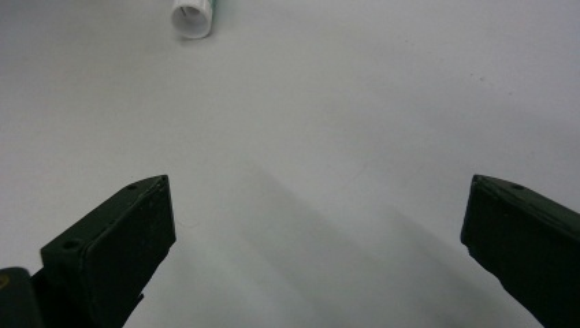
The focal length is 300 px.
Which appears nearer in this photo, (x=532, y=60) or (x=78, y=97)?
(x=532, y=60)

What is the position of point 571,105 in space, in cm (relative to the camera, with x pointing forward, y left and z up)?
(13.8, -13.1, 2.7)

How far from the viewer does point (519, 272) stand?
7.0 centimetres

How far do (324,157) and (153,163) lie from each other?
0.088m

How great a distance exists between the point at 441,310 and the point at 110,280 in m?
0.104

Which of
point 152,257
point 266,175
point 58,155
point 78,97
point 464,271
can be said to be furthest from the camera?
point 78,97

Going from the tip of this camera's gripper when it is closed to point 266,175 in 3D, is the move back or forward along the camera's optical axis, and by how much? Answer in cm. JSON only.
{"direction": "forward", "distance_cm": 2.9}

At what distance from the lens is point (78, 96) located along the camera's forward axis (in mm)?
187

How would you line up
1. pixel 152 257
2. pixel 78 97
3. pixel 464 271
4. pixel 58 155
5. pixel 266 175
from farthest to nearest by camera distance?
pixel 78 97
pixel 58 155
pixel 266 175
pixel 464 271
pixel 152 257

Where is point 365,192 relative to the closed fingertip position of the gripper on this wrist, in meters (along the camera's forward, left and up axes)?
(0.018, -0.025, -0.006)

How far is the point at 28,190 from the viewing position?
0.155 metres

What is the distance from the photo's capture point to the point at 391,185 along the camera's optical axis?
130mm

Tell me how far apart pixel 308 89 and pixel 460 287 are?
116 mm

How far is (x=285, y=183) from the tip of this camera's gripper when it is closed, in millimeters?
27

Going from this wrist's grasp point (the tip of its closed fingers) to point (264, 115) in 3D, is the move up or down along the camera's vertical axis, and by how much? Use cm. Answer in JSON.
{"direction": "up", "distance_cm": 3.2}

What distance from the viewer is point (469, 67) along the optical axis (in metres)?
0.158

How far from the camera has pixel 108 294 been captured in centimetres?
6.1

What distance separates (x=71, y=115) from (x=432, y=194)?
204mm

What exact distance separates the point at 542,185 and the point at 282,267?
112 mm

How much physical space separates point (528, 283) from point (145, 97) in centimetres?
19.1

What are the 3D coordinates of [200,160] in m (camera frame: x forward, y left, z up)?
(0.150, 0.045, 0.002)

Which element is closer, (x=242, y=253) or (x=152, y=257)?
(x=152, y=257)

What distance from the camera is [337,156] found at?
0.463ft

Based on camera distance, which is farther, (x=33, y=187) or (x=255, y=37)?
(x=255, y=37)

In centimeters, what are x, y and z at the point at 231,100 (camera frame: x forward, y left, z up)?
(16.8, 3.2, 3.6)

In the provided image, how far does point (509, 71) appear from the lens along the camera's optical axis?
0.153 metres

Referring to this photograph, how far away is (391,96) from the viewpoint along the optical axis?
0.154 metres
